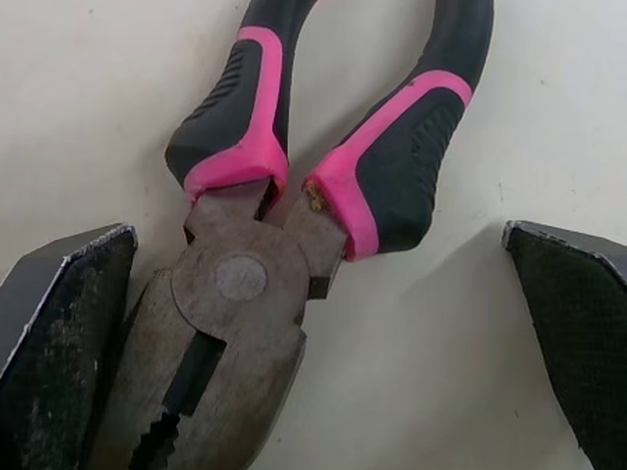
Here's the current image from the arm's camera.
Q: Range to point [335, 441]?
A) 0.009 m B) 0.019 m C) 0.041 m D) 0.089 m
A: D
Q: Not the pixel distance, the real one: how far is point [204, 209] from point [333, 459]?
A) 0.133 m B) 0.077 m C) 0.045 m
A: C
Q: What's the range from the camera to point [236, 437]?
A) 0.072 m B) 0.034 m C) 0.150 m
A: A
